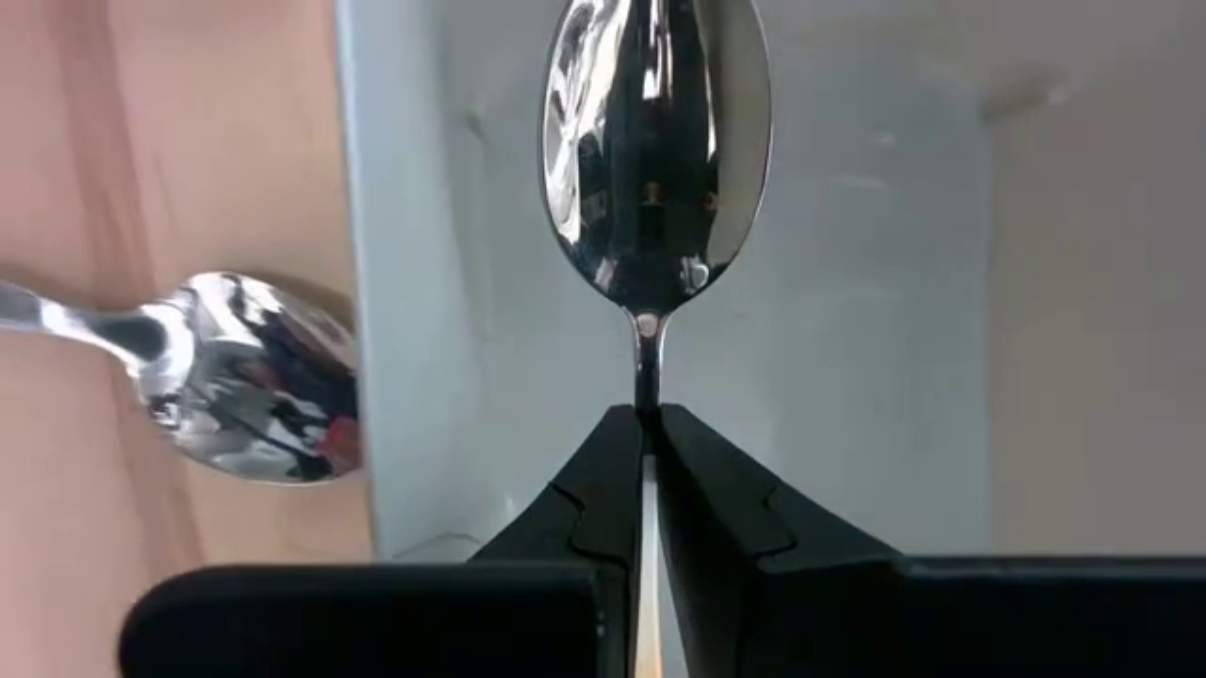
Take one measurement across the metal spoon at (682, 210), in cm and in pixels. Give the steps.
Real size ≈ 3.3 cm
Opposite edges: (549, 210), (756, 210)
Size in the image = 756 - 549 = 207 px
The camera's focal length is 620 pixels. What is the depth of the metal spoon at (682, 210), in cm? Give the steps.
Depth = focal length * real size / size in the image = 620 * 3.3 / 207 = 9.9 cm
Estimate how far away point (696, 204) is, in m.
0.10
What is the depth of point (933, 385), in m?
0.15
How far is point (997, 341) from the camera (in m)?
0.16
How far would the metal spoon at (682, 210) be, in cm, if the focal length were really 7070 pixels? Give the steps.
Depth = focal length * real size / size in the image = 7070 * 3.3 / 207 = 112.7 cm
